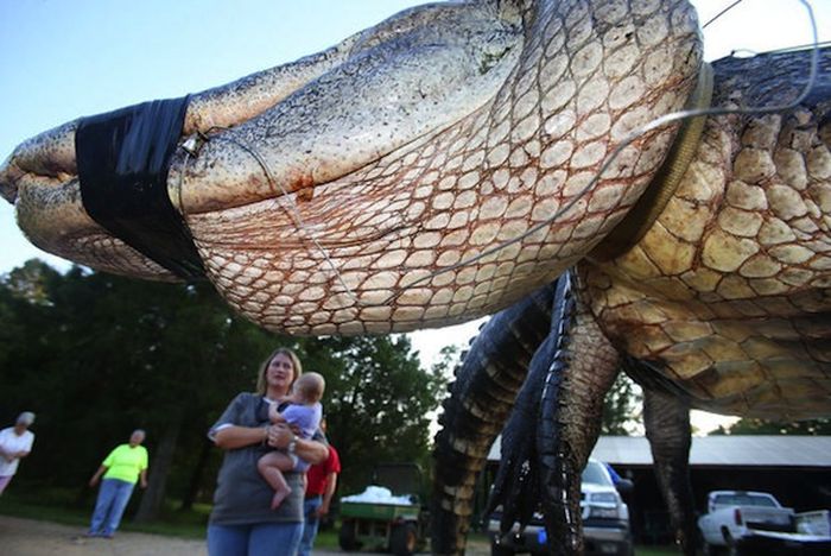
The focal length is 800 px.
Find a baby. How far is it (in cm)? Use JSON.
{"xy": [303, 421], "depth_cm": 333.8}
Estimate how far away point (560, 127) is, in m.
2.221
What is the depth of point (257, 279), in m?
2.254
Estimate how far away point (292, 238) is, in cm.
223.8
